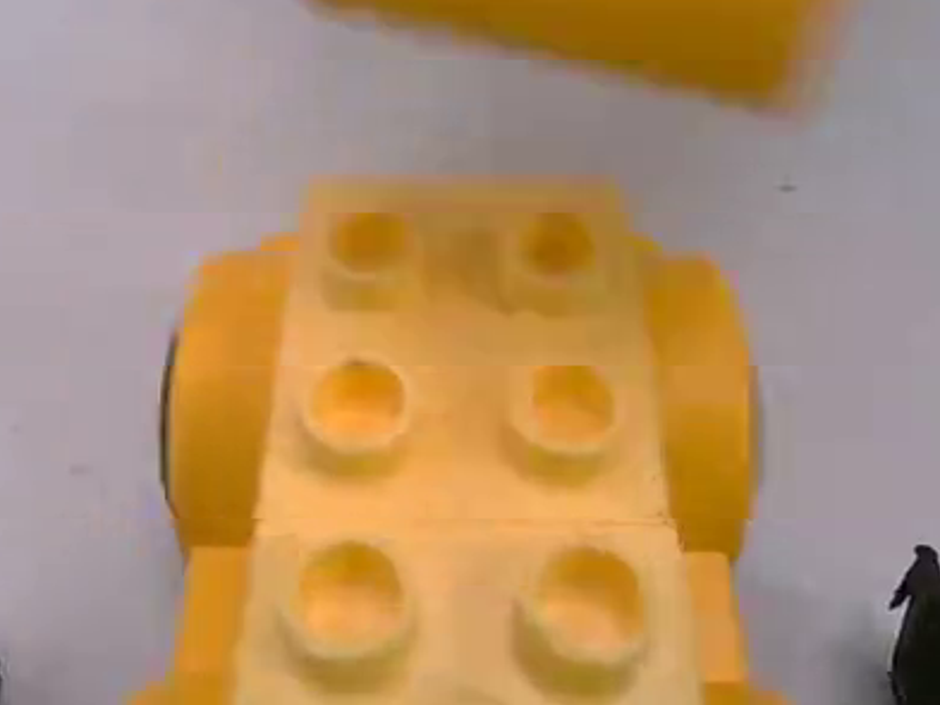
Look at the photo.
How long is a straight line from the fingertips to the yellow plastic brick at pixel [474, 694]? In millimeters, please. Approx. 34 mm.
